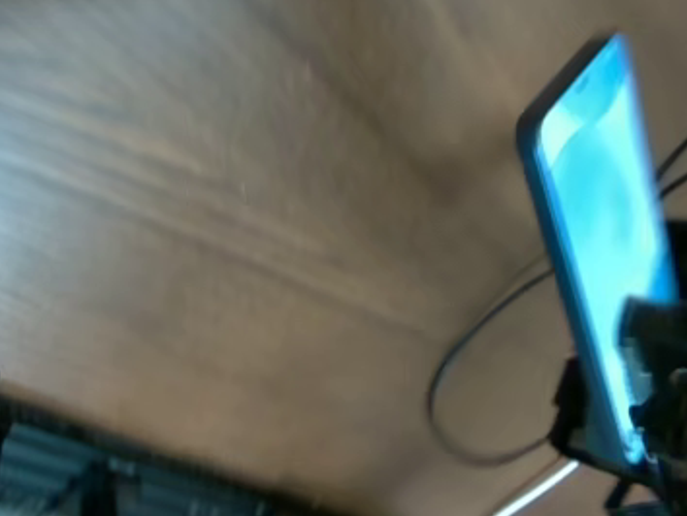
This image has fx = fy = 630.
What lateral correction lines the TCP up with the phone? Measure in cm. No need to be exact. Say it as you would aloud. nine centimetres to the right
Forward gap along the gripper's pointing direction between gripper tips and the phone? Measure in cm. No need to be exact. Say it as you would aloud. twelve centimetres
